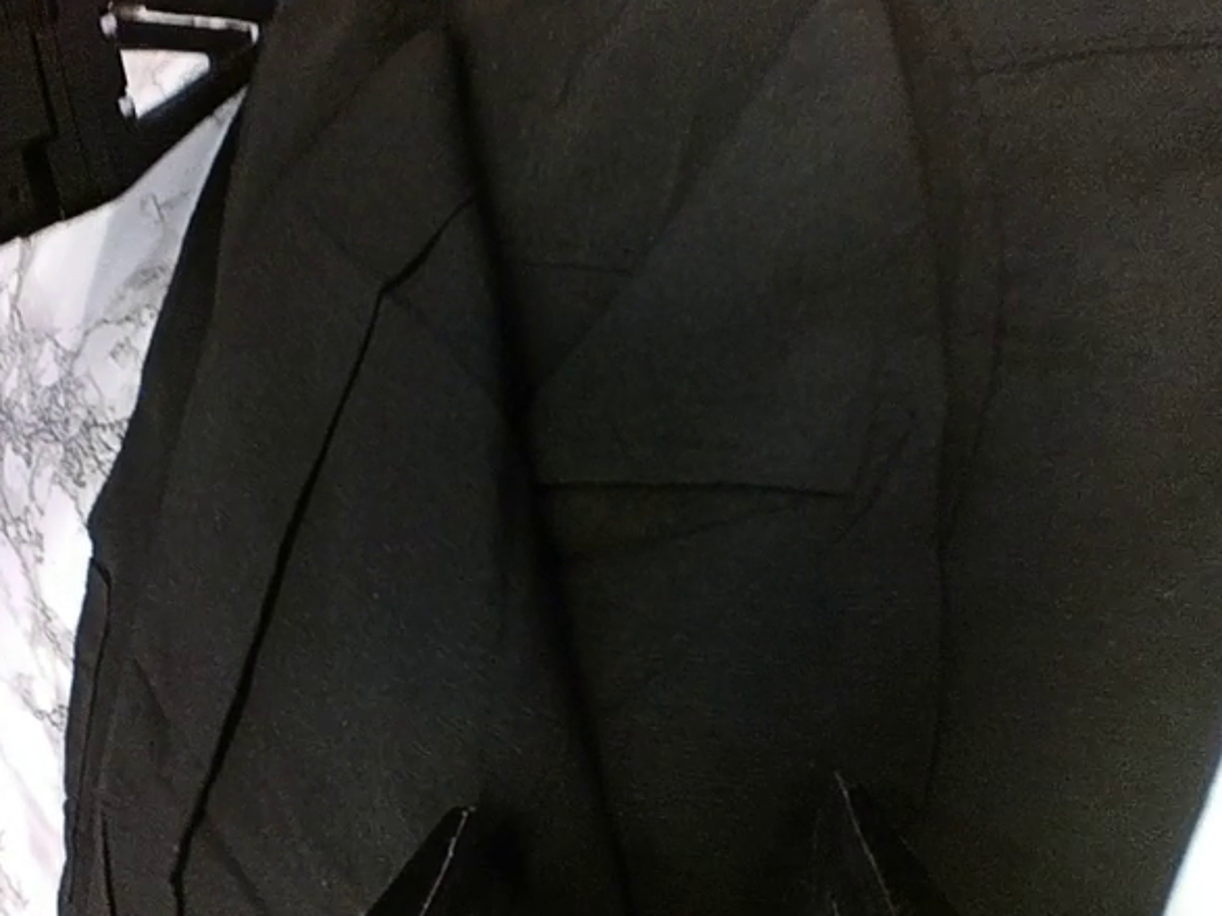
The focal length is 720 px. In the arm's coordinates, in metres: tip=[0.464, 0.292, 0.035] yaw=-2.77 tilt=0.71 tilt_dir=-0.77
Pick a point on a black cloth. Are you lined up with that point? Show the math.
Black cloth: pixel (696, 400)
Going straight down, the gripper lands at: (658, 816)
Error right in the picture ≈ 0.009 m
Error up in the picture ≈ 0.066 m
Picture right, in the arm's axes = (cos(yaw), sin(yaw)) = (cos(-2.77), sin(-2.77)) = (-0.932, -0.363)
Picture up, in the arm's axes = (-sin(yaw), cos(yaw)) = (0.363, -0.932)
Move = error right × picture right + error up × picture up = 0.009 × (-0.932, -0.363) + 0.066 × (0.363, -0.932) = (0.016, -0.065) m
Goal = tip + move = (0.464, 0.292) + (0.016, -0.065) = (0.480, 0.227) m
Distance to move = √(0.016² + (-0.065)²) = 0.067 m
Lined up (within 0.02 m)? 0.067 ≥ 0.02, so no
